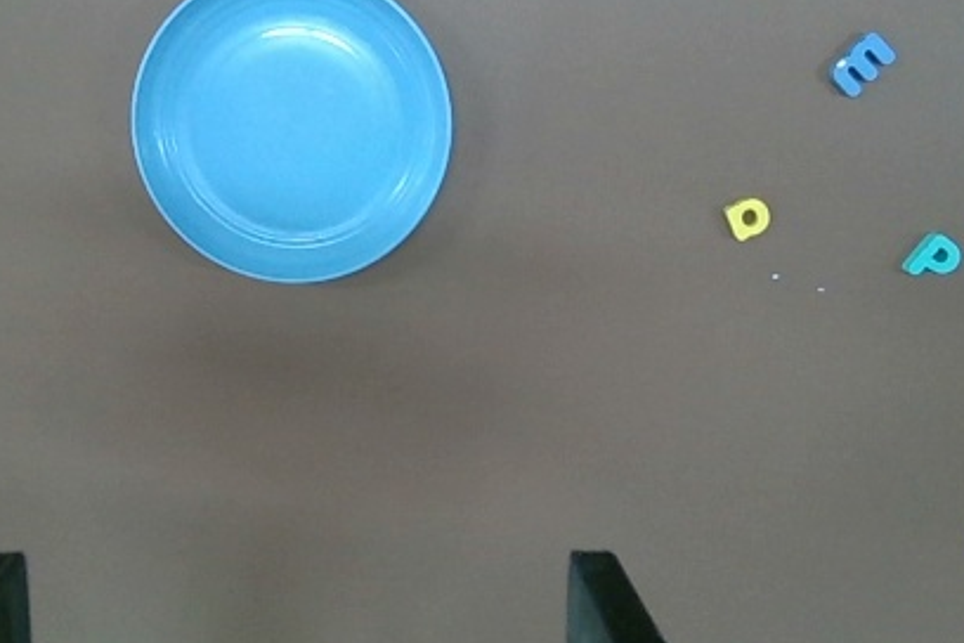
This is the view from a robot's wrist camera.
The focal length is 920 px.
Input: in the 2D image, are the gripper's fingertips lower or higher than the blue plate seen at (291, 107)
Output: lower
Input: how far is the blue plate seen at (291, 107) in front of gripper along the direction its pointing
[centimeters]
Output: 42.3
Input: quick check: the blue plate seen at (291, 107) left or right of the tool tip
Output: left
